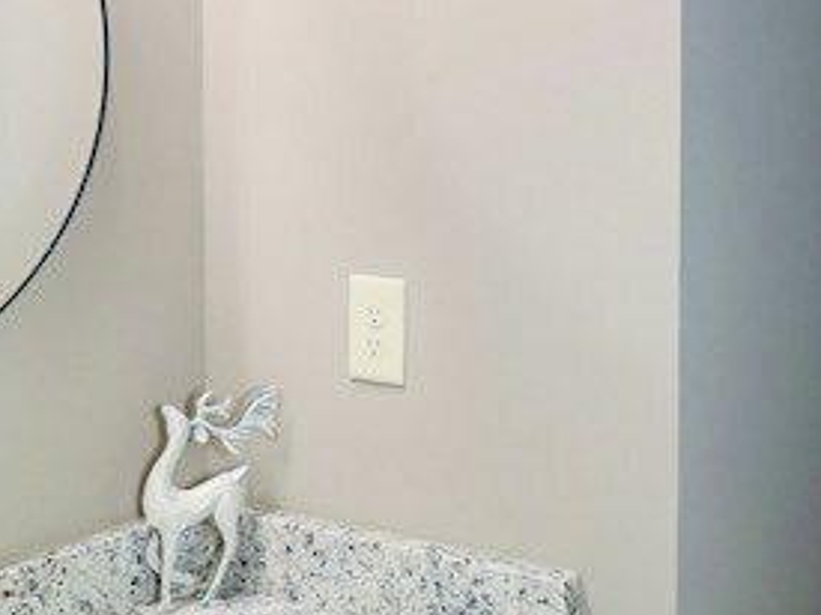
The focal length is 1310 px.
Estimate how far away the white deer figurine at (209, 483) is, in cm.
162.0
